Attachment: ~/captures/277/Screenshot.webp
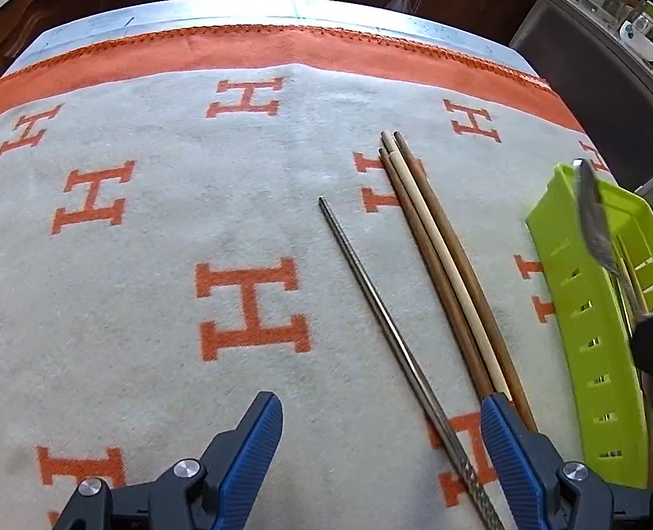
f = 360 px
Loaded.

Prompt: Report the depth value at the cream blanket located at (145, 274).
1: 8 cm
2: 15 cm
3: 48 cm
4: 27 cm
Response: 2: 15 cm

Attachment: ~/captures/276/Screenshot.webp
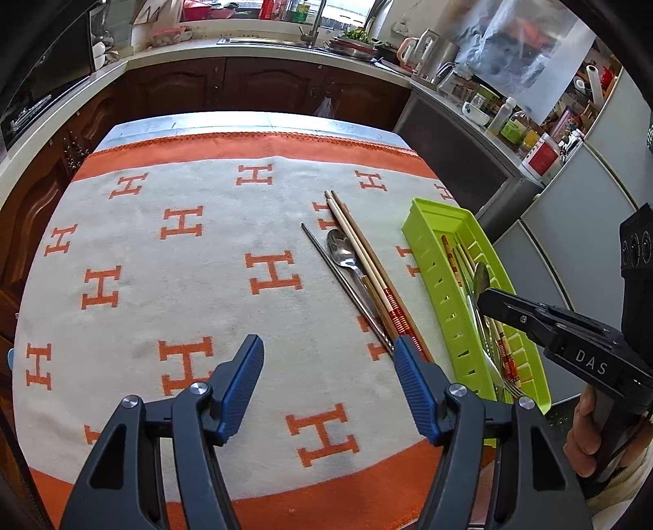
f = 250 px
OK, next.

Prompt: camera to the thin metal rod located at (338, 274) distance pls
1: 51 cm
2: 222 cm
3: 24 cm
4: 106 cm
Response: 3: 24 cm

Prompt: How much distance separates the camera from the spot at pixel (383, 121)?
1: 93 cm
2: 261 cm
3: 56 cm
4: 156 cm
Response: 1: 93 cm

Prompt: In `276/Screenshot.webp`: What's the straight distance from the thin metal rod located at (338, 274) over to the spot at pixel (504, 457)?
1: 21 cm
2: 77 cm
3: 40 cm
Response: 1: 21 cm

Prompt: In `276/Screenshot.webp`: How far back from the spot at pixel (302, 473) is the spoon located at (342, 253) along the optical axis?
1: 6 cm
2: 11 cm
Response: 2: 11 cm

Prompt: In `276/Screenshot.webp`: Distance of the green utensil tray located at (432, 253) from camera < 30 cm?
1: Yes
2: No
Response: 1: Yes

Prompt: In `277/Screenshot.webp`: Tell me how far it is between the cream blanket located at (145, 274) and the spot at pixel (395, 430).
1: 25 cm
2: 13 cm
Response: 2: 13 cm

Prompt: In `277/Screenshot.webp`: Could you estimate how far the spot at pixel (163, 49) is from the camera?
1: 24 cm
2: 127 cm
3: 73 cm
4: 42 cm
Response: 1: 24 cm

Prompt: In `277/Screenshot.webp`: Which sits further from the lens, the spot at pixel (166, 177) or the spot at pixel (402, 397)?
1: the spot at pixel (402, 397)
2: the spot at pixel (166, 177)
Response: 2: the spot at pixel (166, 177)

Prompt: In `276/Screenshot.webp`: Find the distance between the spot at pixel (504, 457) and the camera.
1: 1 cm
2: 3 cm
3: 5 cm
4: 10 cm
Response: 3: 5 cm

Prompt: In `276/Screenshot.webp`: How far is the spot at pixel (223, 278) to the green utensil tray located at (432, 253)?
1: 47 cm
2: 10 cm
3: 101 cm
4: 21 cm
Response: 4: 21 cm

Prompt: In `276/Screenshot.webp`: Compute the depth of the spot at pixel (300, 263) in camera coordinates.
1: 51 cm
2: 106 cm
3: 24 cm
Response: 3: 24 cm

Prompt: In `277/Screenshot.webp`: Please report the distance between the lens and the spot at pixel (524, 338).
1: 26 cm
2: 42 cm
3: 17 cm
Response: 3: 17 cm

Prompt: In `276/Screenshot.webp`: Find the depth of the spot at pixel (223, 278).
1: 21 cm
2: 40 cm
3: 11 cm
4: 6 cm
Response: 1: 21 cm

